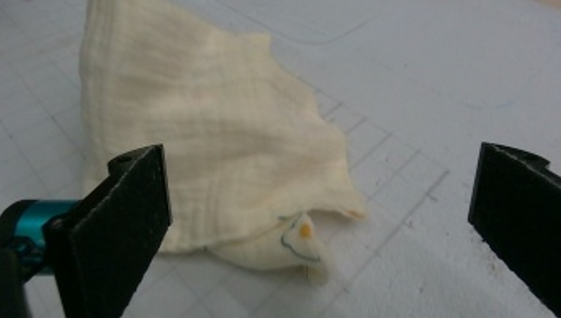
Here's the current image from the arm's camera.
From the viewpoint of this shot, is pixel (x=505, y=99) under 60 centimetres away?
Yes.

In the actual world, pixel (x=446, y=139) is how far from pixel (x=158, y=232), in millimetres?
185 millimetres.

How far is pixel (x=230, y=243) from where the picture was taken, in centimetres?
16 centimetres.

